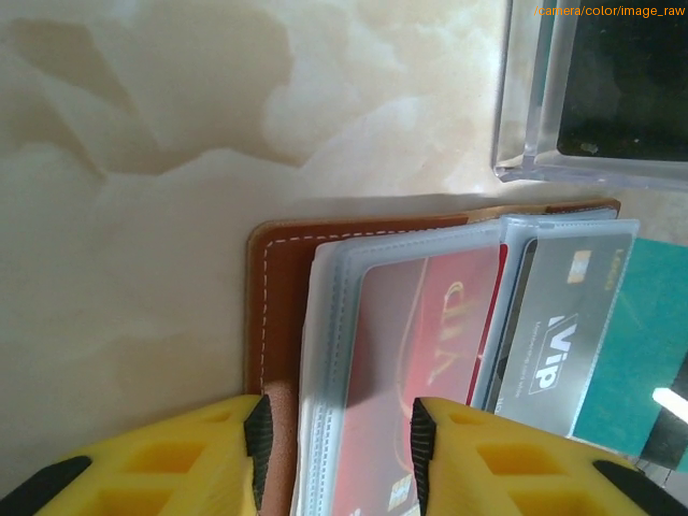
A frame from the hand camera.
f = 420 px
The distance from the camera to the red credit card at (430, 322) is 10.5 centimetres.
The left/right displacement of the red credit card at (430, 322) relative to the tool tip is 2.2 centimetres to the right.
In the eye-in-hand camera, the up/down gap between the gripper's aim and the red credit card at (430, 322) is 1.2 centimetres up.
